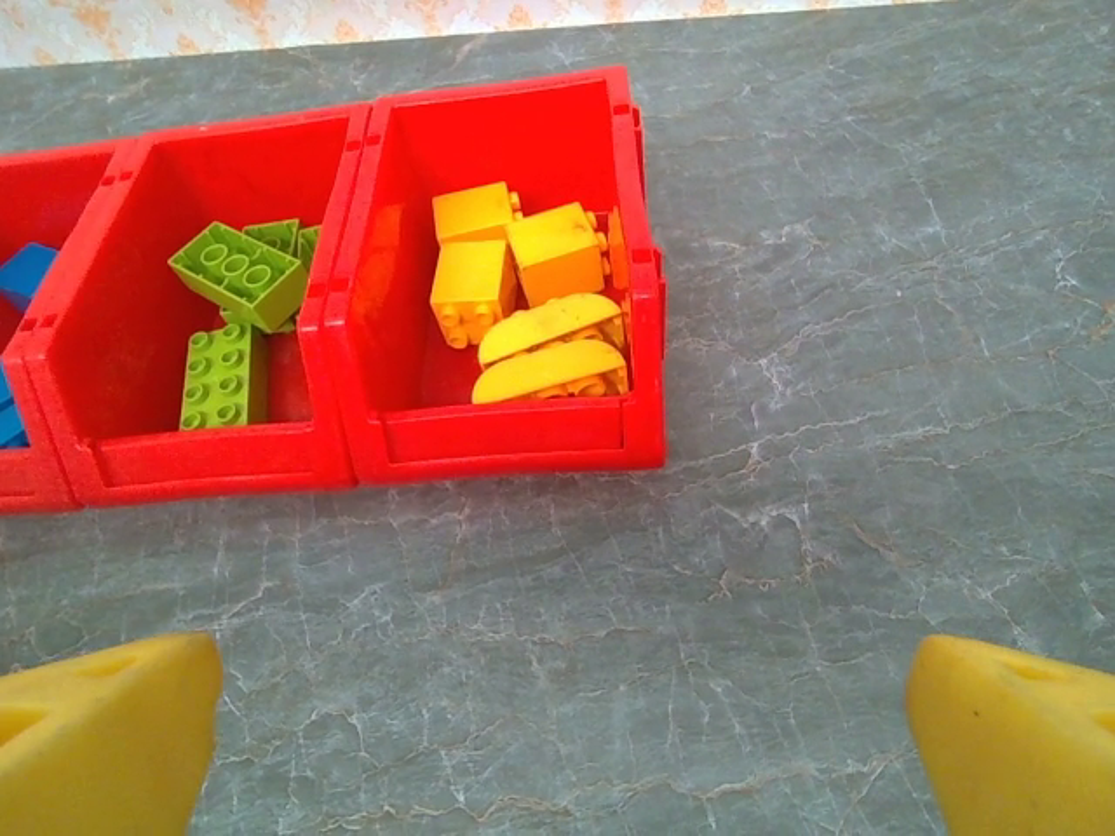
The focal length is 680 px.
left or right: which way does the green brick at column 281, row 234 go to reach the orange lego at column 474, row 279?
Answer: right
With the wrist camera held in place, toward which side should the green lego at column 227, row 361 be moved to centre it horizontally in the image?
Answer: right
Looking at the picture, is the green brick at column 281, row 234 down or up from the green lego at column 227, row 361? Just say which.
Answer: up
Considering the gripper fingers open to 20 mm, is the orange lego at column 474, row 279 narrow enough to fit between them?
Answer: nope
